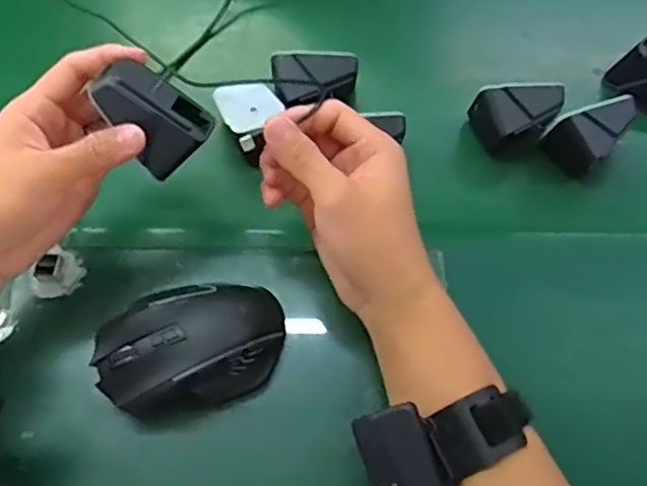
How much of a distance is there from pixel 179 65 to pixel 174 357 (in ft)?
0.926

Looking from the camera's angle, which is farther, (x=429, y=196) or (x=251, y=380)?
(x=429, y=196)

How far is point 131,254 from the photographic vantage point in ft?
1.514

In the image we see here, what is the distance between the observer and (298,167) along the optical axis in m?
0.358

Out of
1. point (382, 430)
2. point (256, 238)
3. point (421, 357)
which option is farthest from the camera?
point (256, 238)

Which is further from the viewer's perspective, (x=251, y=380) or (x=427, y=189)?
(x=427, y=189)

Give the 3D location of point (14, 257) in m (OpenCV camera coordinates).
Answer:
(-0.179, 0.008, 0.369)

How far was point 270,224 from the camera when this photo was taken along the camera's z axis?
48.5 cm

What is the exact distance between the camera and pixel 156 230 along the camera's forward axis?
19.14 inches

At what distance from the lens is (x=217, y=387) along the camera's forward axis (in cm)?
39.0

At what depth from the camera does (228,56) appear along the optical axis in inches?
21.72

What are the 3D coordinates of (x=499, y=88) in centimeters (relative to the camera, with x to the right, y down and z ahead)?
(13.3, -11.7, 48.1)

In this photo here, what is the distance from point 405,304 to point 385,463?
0.089 meters

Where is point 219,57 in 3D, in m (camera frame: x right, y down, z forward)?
(-0.089, -0.160, 0.549)

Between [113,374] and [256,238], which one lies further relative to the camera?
[256,238]

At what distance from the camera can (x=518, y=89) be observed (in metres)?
0.478

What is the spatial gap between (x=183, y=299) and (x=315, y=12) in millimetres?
321

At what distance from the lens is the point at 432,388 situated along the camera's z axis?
34.0 cm

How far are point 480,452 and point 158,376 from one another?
0.185m

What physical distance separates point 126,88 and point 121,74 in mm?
12

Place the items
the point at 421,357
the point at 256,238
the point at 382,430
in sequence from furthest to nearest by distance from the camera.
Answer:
the point at 256,238
the point at 421,357
the point at 382,430

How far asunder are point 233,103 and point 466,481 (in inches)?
12.65

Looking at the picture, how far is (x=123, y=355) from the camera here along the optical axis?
1.251 feet
